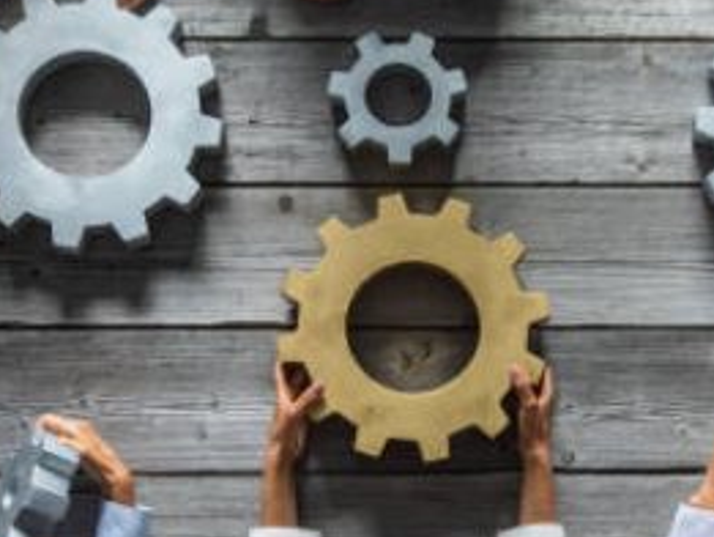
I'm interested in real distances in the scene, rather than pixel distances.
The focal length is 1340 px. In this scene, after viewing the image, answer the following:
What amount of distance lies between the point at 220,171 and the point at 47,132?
0.24 m

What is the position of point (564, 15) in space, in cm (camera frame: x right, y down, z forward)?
(28, -34, 179)

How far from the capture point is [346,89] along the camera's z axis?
5.75 ft

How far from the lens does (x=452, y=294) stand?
1775 millimetres

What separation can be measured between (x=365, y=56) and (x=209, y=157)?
248 millimetres

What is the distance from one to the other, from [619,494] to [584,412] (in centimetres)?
12

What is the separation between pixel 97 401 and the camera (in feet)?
5.93

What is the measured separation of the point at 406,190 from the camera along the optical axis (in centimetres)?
179

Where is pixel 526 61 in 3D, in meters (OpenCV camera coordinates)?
(0.23, -0.28, 1.79)

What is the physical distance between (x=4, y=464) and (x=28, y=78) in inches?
20.1

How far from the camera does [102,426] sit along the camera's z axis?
1805 mm

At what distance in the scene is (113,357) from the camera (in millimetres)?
1809

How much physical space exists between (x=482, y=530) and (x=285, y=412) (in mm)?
305

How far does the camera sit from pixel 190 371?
5.90 ft

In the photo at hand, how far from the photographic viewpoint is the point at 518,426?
1.75m

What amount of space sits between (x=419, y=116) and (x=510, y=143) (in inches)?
5.0

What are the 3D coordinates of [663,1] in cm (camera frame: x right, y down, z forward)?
(41, -36, 179)

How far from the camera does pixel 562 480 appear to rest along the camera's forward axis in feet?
5.81
